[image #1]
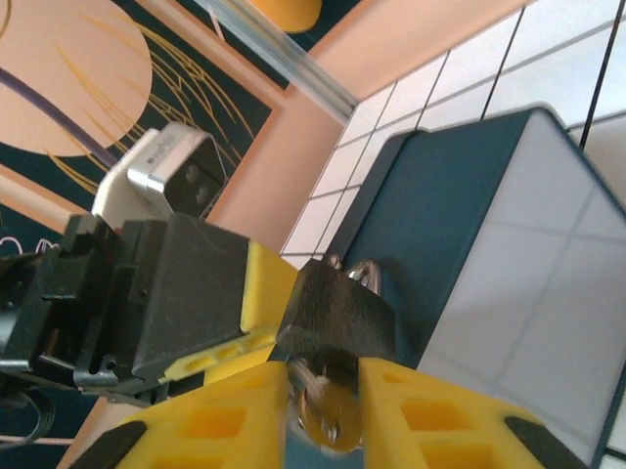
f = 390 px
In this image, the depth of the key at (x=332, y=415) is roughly 9.1 centimeters.
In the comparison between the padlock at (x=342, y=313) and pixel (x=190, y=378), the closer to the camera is the padlock at (x=342, y=313).
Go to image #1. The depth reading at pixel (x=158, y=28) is 58.5 centimeters.
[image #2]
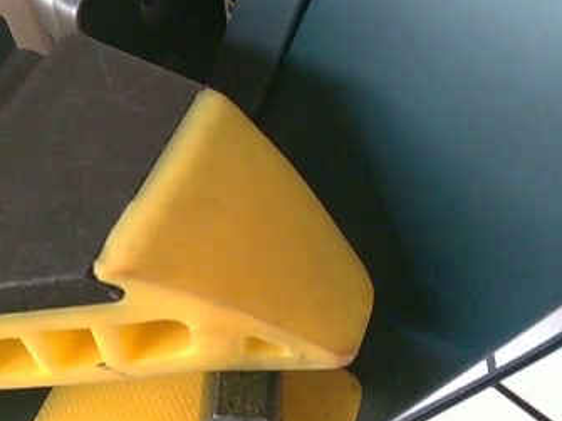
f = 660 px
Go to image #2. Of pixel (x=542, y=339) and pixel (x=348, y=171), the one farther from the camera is pixel (x=542, y=339).
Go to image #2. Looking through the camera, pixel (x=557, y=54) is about 7.5 centimeters away.
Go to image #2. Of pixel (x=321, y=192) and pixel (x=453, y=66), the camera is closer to pixel (x=453, y=66).
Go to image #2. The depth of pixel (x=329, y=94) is 10.1 centimeters.
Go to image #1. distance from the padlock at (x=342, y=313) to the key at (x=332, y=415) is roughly 2.5 centimeters
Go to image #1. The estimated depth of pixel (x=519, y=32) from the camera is 38.6 centimeters.
